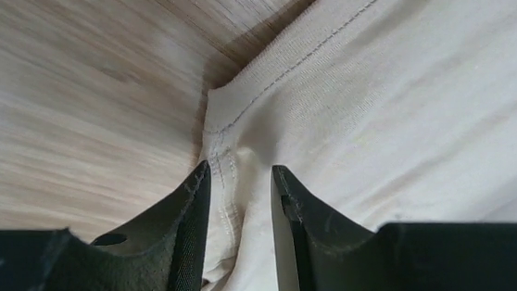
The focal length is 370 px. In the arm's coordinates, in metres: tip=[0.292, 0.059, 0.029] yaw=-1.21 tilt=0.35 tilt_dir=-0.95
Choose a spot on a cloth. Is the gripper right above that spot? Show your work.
Cloth: at (399, 96)
Spot straight below the gripper: (233, 148)
Gap right in the image ≈ 0.083 m
Gap up in the image ≈ 0.006 m
Image right, in the arm's axes = (cos(yaw), sin(yaw)) = (cos(-1.21), sin(-1.21)) = (0.353, -0.936)
Image up, in the arm's axes = (-sin(yaw), cos(yaw)) = (0.936, 0.353)
Move = gap right × image right + gap up × image up = 0.083 × (0.353, -0.936) + 0.006 × (0.936, 0.353) = (0.035, -0.076) m
New position = tip + move = (0.292, 0.059) + (0.035, -0.076) = (0.327, -0.017) m
Distance to move = √(0.035² + (-0.076)²) = 0.084 m
Lined up (within 0.02 m)? 0.084 ≥ 0.02, so no
